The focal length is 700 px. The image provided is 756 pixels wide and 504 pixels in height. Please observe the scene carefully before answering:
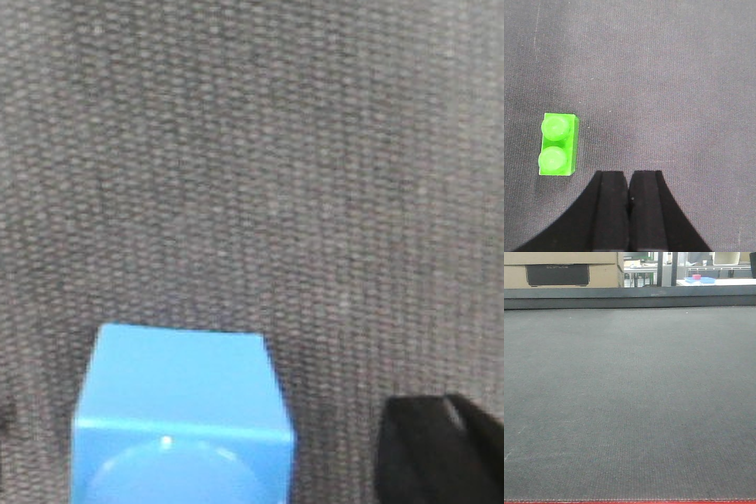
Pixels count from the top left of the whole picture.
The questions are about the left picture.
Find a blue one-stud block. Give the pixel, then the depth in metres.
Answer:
(177,480), 0.088 metres

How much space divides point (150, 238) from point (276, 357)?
0.033 m

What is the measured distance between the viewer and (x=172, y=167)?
0.406ft

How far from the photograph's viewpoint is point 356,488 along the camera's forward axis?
0.141 m

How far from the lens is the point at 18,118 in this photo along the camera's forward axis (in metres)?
0.120

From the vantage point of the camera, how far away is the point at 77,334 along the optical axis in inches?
5.14

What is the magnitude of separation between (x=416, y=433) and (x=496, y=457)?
0.012 meters

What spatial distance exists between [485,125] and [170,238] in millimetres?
57

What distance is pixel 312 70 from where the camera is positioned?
121mm

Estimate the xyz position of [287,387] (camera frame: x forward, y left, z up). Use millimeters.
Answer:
(135, -7, -26)

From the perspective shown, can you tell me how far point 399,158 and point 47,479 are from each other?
0.299 ft

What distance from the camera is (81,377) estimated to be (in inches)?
5.21

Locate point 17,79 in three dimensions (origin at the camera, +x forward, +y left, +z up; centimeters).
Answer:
(11.9, 4.0, 3.0)

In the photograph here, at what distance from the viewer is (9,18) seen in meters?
0.114

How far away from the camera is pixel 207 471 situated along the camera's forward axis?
9.1 cm
